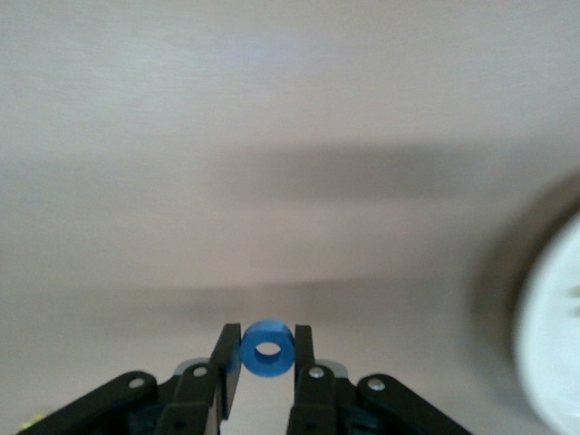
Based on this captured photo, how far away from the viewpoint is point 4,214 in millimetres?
203

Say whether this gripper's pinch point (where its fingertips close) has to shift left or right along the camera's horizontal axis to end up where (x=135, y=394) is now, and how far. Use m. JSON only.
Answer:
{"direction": "left", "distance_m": 0.036}

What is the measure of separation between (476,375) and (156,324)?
215 mm

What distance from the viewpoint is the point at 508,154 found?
0.193 metres

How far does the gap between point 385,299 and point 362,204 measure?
0.064 meters

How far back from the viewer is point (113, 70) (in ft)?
0.596

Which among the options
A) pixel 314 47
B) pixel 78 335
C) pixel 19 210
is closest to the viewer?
pixel 314 47

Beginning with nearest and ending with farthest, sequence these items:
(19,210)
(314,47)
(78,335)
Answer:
(314,47), (19,210), (78,335)

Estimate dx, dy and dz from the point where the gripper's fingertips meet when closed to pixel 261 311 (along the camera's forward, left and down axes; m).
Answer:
(0.058, 0.009, -0.001)

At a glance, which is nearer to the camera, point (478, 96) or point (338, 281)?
point (478, 96)

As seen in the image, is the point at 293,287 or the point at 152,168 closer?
the point at 152,168

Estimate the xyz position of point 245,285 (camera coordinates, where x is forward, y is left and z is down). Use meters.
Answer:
(0.216, 0.029, 0.041)

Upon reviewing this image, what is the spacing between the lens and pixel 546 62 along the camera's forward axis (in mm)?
180

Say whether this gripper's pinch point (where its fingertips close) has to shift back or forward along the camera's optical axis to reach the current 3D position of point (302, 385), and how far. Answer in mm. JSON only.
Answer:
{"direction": "back", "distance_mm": 53}

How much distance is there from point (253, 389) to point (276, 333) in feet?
0.378

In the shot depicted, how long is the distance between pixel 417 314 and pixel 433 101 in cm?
12.9

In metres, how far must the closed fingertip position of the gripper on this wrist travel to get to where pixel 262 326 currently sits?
0.019

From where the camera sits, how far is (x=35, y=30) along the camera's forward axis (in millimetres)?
176

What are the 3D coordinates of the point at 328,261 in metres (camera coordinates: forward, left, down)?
(0.212, -0.022, 0.026)

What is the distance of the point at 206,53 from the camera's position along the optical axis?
180mm

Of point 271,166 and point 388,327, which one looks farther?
point 388,327

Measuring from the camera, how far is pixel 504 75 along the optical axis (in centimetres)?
18.2

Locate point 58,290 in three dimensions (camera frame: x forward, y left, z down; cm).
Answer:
(21.7, 14.6, 4.5)

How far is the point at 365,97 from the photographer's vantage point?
18.6 cm

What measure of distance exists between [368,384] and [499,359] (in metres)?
0.172

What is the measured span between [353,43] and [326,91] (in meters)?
0.027

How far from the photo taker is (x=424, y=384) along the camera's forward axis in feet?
0.777
